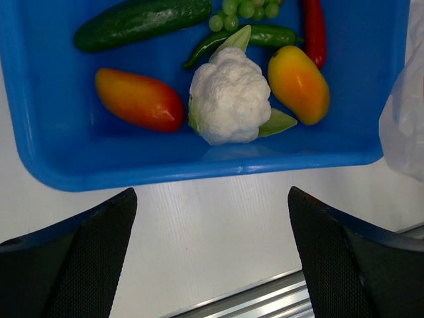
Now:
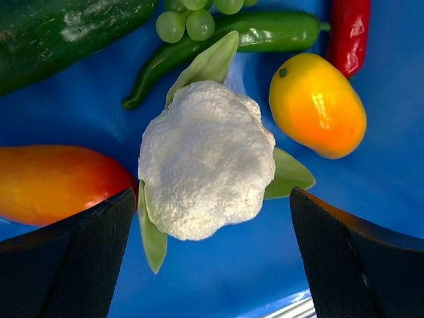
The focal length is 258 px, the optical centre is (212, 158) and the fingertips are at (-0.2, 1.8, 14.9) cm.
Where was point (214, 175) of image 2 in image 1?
[234, 85]
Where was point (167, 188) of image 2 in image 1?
[206, 94]
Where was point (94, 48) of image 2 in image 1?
[178, 26]
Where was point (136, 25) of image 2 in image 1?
[199, 18]
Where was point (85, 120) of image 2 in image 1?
[160, 71]
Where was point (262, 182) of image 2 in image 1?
[261, 97]
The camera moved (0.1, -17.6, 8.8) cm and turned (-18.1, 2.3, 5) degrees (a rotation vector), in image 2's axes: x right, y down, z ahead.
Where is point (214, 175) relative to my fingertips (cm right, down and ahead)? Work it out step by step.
Match in image 1: (234, 85)
Lens distortion: small
Corrected for the turn = (234, 85) rotated by (18.1, -2.3, -5) degrees = (215, -17)
Disparity in y = -17 - 175 = -192 px
Pixels from centre = -17 - 158 = -175 px
Depth = (focal length × move down - pixels from centre × move ahead) / disparity = (258 × (-17.6) - (-175) × 8.8) / (-192) = (-4540.8 - (-1540)) / (-192) = -3000.8 / (-192) = 15.6 cm
Right of the camera = (x - centre x) × depth / focal length = (214 - 212) × 15.6 / 258 = 0.1 cm
Down from the camera = (y - centre y) × depth / focal length = (175 - 158) × 15.6 / 258 = 1.0 cm
Offset = (right, down, depth) - fingertips = (0.1, 1.0, 15.6) - (-0.2, 1.8, 14.9) = (0.3, -0.8, 0.7) cm
Would the fingertips close on that exact spot? maybe
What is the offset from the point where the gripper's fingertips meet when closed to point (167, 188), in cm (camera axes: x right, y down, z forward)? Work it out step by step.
Match in image 1: (206, 94)
Lens distortion: small
Corrected for the turn = (206, 94) rotated by (18.1, -2.3, -5) degrees = (184, -2)
Disparity in y = -2 - 188 = -190 px
Pixels from centre = -2 - 158 = -160 px
Depth = (focal length × move down - pixels from centre × move ahead) / disparity = (258 × (-17.6) - (-160) × 8.8) / (-190) = (-4540.8 - (-1408)) / (-190) = -3132.8 / (-190) = 16.5 cm
Right of the camera = (x - centre x) × depth / focal length = (167 - 212) × 16.5 / 258 = -2.9 cm
Down from the camera = (y - centre y) × depth / focal length = (188 - 158) × 16.5 / 258 = 1.9 cm
Offset = (right, down, depth) - fingertips = (-2.9, 1.9, 16.5) - (-0.2, 1.8, 14.9) = (-2.7, 0.1, 1.6) cm
Would the fingertips close on that exact spot? maybe
